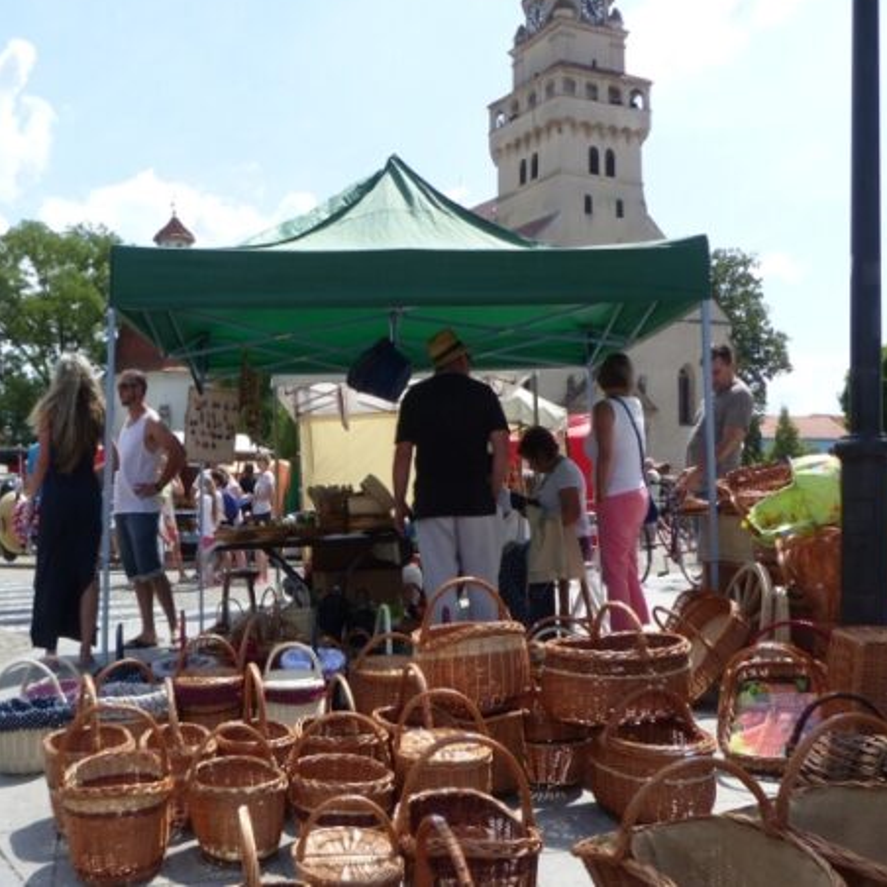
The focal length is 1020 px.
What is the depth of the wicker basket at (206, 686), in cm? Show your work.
Endpoints: (210, 633), (210, 727)
True size ≈ 37.7 cm
Size in pixels = 727 − 633 = 94 px
Distance = focal length × true size / size in pixels = 1020 × 37.7 / 94 = 409.1 cm
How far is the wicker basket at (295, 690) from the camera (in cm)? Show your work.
Endpoints: (294, 641), (294, 730)
True size ≈ 35.9 cm
Size in pixels = 730 − 641 = 89 px
Distance = focal length × true size / size in pixels = 1020 × 35.9 / 89 = 411.4 cm
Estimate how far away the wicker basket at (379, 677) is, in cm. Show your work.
Endpoints: (378, 634), (378, 708)
True size ≈ 31.2 cm
Size in pixels = 708 − 634 = 74 px
Distance = focal length × true size / size in pixels = 1020 × 31.2 / 74 = 430.1 cm
